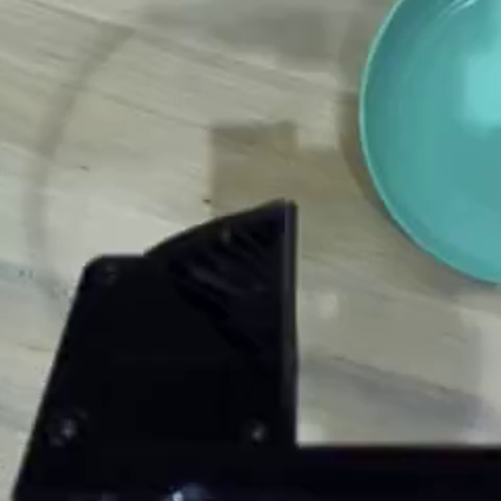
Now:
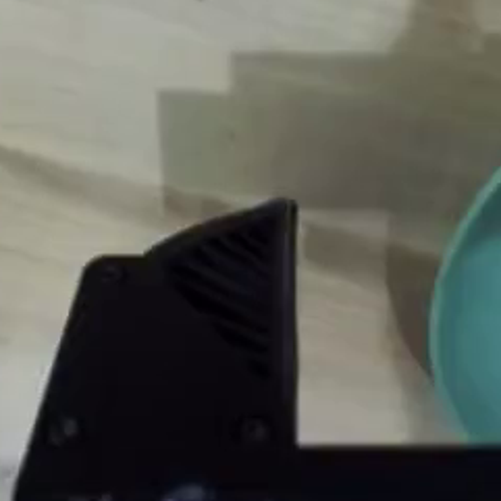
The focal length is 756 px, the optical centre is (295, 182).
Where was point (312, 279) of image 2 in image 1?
[285, 116]
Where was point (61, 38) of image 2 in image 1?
out of view
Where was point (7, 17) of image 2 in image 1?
out of view
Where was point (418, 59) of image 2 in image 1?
out of view
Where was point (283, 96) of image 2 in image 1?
out of view
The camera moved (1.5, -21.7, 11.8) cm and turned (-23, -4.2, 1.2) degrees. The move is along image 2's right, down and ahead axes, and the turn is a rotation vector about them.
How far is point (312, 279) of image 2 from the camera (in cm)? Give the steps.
Match in image 1: (285, 116)
Lens distortion: small
With the camera's turn undone = (285, 116) rotated by (23, 4.2, -1.2) degrees = (338, -221)
Disparity in y = -221 − 279 = -500 px
Pixels from centre = -221 − 182 = -403 px
Depth = (focal length × move down − pixels from centre × move ahead) ÷ disparity = (756 × (-21.7) − (-403) × 11.8) ÷ (-500) = (-16405.2 − (-4755.4)) ÷ (-500) = -11649.8 ÷ (-500) = 23.3 cm
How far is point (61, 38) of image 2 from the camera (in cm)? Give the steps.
Match in image 1: out of view, so can't triangulate
Depth by eye ≈ 20.3 cm
